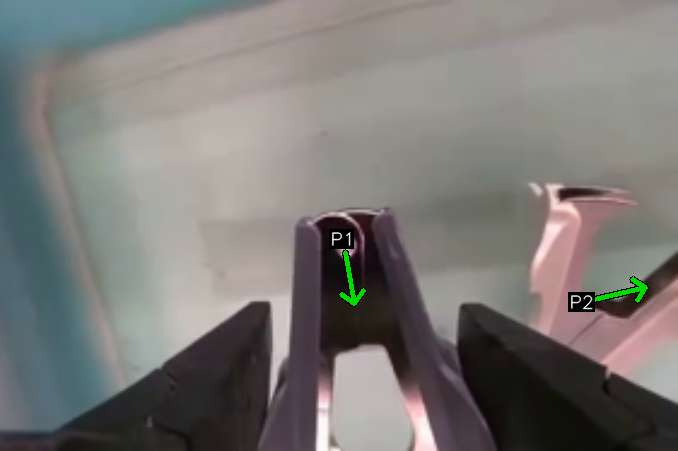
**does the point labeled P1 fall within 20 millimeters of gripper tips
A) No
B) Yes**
B

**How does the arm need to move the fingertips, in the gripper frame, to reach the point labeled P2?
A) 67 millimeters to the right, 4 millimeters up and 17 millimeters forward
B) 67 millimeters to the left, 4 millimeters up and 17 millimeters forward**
A

